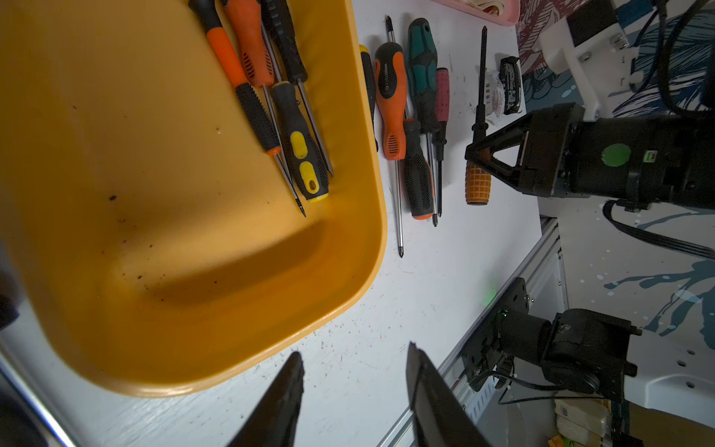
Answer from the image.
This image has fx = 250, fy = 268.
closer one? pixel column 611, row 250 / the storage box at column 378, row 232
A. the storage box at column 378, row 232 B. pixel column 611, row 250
A
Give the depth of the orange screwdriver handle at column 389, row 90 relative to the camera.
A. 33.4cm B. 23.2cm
B
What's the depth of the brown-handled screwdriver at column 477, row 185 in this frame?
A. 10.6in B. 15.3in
A
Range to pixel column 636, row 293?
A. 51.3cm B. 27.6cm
A
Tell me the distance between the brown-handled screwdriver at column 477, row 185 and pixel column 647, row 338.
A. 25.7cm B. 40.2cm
A
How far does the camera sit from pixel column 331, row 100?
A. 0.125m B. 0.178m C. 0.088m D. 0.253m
B
